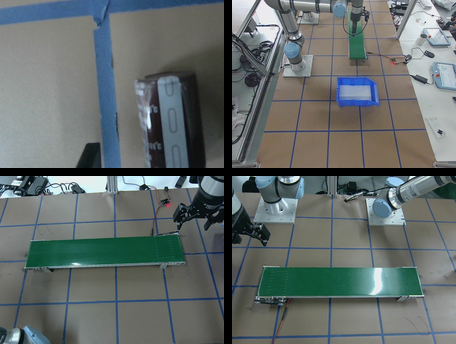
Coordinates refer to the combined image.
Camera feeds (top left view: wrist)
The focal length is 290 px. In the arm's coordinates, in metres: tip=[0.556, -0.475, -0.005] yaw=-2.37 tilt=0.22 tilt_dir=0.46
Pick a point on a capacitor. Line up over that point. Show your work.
Capacitor: at (169, 131)
Going straight down, the gripper lands at: (167, 154)
Offset right in the picture ≈ 0.006 m
Offset up in the picture ≈ 0.023 m
Picture right, in the arm's axes = (cos(yaw), sin(yaw)) = (cos(-2.37), sin(-2.37)) = (-0.717, -0.697)
Picture up, in the arm's axes = (-sin(yaw), cos(yaw)) = (0.697, -0.717)
Move = offset right · picture right + offset up · picture up = 0.006 · (-0.717, -0.697) + 0.023 · (0.697, -0.717) = (0.012, -0.021) m
Target = tip + move = (0.556, -0.475) + (0.012, -0.021) = (0.568, -0.496) m
Length of the move = √(0.012² + (-0.021)²) = 0.024 m
Lined up to begin with (within 0.02 m)? 0.024 ≥ 0.02, so no
